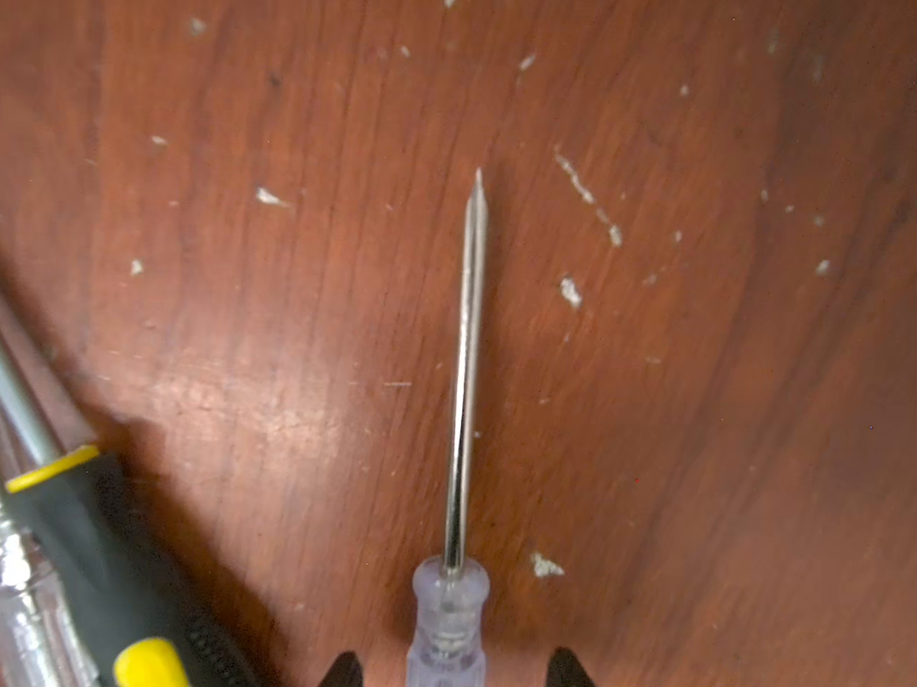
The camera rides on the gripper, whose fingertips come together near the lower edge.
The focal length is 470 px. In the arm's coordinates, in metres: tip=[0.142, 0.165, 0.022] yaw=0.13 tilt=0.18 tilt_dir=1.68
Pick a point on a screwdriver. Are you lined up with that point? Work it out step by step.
Screwdriver: pixel (446, 659)
Where the gripper would land: (452, 650)
Error right in the image ≈ -0.001 m
Error up in the image ≈ -0.002 m
Image right, in the arm's axes = (cos(yaw), sin(yaw)) = (cos(0.13), sin(0.13)) = (0.992, 0.130)
Image up, in the arm's axes = (-sin(yaw), cos(yaw)) = (-0.130, 0.992)
Move = error right * image right + error up * image up = -0.001 * (0.992, 0.130) + (-0.002) * (-0.130, 0.992) = (-0.001, -0.002) m
Target = tip + move = (0.142, 0.165) + (-0.001, -0.002) = (0.141, 0.163) m
Length of the move = sqrt((-0.001)^2 + (-0.002)^2) = 0.002 m
Lined up (within 0.02 m)? 0.002 < 0.02, so yes
